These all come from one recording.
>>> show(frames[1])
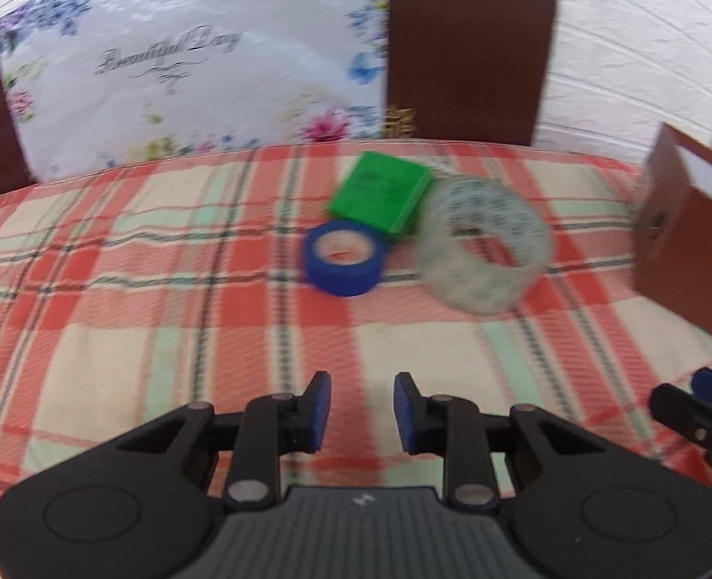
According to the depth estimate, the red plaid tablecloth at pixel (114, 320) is 21 centimeters from the camera.
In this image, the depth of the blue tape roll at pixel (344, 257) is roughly 24 centimeters.
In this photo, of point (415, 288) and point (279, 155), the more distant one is point (279, 155).
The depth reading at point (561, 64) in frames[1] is 38 centimeters.
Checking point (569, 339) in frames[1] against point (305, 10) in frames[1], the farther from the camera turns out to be point (305, 10) in frames[1].
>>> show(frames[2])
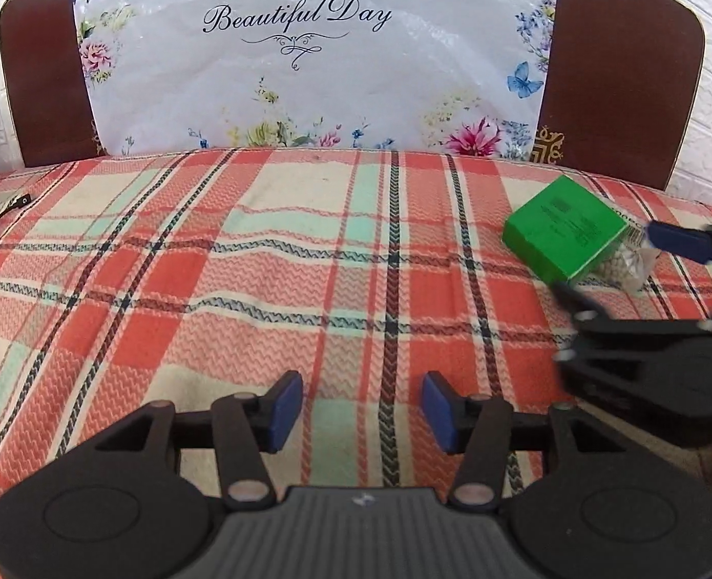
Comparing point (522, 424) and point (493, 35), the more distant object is point (493, 35).
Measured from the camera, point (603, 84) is 28 centimeters away.
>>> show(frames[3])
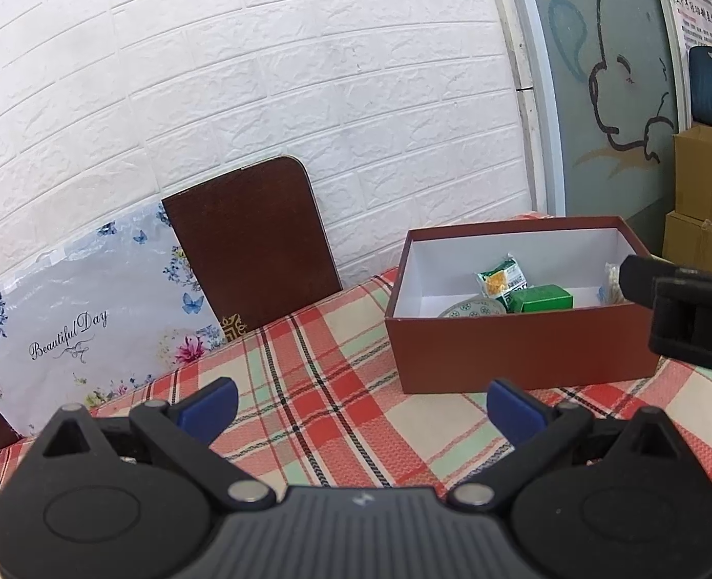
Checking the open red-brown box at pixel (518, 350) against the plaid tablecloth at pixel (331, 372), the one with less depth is the open red-brown box.
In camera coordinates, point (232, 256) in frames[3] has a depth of 54 centimeters.
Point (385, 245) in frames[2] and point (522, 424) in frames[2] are 15 centimeters apart.
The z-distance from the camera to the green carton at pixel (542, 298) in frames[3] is 39 centimeters.
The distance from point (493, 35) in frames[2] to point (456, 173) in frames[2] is 14 centimeters.
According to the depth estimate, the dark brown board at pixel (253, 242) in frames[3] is 54 centimeters from the camera.
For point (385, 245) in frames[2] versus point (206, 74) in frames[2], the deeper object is point (206, 74) in frames[2].
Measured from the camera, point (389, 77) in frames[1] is 37 centimeters away.
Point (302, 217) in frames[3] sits 56 centimeters from the camera.
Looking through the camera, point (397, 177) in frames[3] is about 63 centimeters away.
